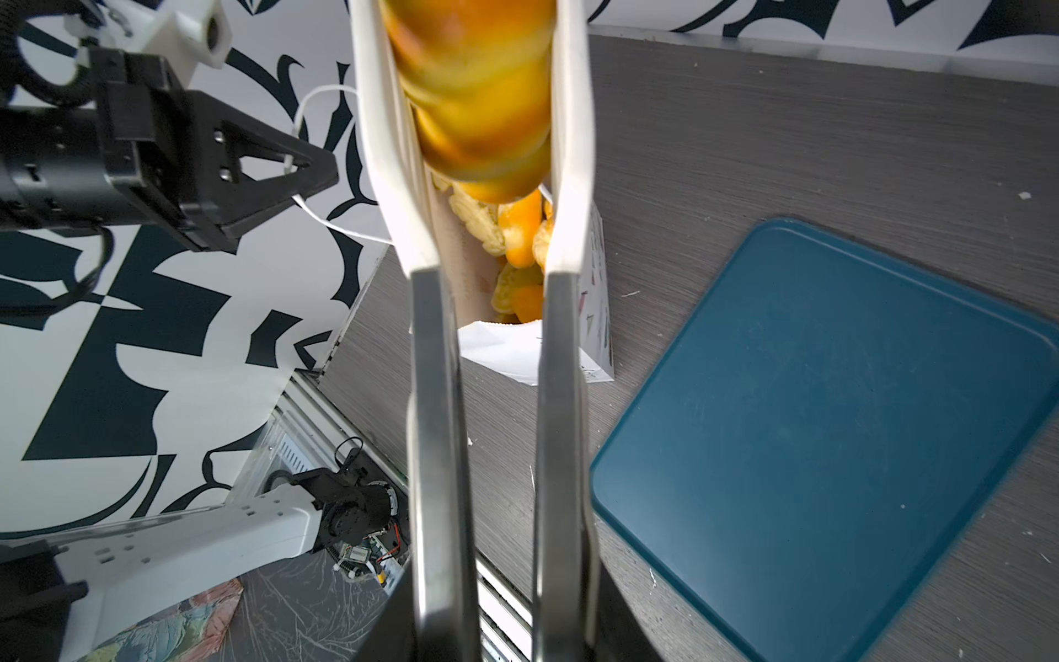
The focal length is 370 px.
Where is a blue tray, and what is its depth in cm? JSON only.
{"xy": [847, 396], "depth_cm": 36.3}
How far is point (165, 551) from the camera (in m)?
0.305
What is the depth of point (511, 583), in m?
0.470
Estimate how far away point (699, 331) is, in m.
0.431
